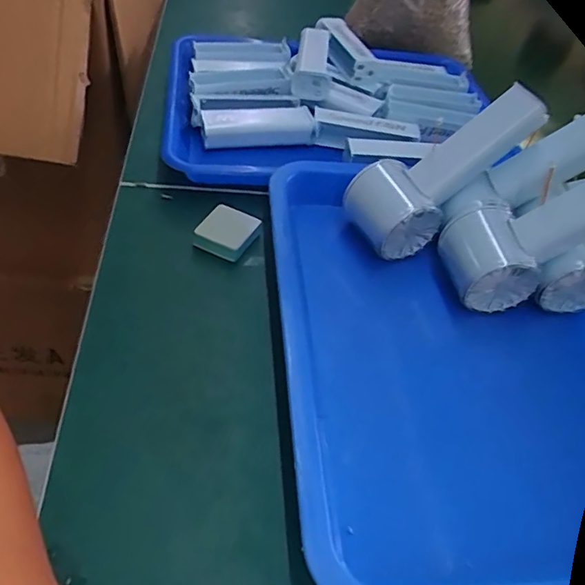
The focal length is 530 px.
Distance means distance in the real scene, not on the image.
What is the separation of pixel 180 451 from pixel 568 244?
286mm

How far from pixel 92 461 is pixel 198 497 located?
0.197ft

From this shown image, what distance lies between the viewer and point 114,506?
270 mm

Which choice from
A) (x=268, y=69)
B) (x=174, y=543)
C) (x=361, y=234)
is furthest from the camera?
(x=268, y=69)

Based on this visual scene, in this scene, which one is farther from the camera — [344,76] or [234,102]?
[344,76]

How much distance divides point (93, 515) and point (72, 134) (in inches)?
13.73

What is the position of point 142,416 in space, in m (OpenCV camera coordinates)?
(-0.087, 0.072, 0.306)

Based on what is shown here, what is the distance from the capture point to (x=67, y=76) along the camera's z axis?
47.3 centimetres

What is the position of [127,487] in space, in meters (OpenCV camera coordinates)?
(-0.087, 0.103, 0.278)

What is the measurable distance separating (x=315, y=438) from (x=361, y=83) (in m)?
0.408

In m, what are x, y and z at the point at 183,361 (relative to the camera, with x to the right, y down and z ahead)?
(-0.070, 0.044, 0.336)

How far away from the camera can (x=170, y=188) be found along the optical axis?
43.9 cm

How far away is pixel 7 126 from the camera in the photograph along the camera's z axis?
18.56 inches

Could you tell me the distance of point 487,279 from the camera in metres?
0.359

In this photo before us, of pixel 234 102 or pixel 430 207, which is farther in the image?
pixel 234 102

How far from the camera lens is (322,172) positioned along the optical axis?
1.418 feet

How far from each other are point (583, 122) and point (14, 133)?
469 millimetres

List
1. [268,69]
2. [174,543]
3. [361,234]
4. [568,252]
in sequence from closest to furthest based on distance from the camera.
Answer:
[174,543]
[568,252]
[361,234]
[268,69]

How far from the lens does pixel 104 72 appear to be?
1.781 ft

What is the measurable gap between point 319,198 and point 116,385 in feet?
0.720

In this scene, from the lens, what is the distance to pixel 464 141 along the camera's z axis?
1.261ft

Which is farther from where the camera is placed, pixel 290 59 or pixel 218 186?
pixel 290 59

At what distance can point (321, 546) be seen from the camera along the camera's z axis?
23.7 centimetres
